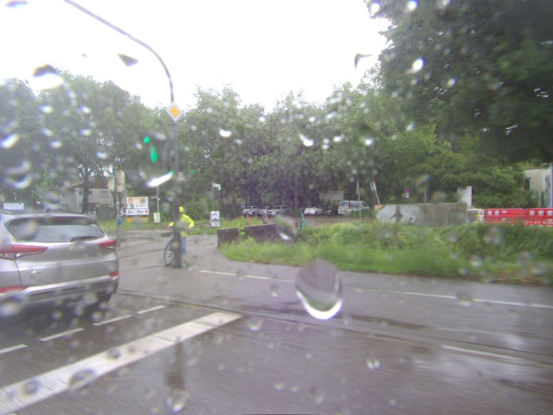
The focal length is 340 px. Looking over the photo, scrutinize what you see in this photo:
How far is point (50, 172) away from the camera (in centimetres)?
3591

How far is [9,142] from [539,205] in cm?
4778

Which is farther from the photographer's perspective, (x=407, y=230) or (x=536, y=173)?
(x=536, y=173)

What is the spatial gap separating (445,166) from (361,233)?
19608mm

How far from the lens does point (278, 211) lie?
49.0 metres

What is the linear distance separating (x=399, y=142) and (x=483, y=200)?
10613mm

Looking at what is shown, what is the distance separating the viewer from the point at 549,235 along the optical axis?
11.5 metres

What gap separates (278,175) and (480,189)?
2398 cm

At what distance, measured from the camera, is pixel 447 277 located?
22.9ft

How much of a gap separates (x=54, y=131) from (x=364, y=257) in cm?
3884

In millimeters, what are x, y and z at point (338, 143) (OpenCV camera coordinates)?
(6715, -6603, 36655)

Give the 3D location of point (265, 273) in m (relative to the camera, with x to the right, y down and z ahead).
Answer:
(-0.26, 1.53, 8.13)

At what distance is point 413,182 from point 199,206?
22465 mm

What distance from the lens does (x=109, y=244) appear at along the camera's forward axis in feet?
16.7

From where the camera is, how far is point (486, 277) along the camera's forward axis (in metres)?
6.69

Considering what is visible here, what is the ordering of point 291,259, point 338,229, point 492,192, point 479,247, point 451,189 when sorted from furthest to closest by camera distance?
1. point 451,189
2. point 492,192
3. point 338,229
4. point 479,247
5. point 291,259

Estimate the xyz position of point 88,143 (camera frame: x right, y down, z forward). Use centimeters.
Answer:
(-2554, -843, 4657)

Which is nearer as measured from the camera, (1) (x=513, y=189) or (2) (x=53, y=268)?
(2) (x=53, y=268)

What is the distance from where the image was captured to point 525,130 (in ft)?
20.9

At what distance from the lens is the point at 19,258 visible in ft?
13.8

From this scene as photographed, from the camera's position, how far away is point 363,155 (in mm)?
41578

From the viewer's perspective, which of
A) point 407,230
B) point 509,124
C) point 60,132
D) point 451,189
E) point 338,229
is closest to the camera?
point 509,124

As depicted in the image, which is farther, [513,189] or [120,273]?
[513,189]
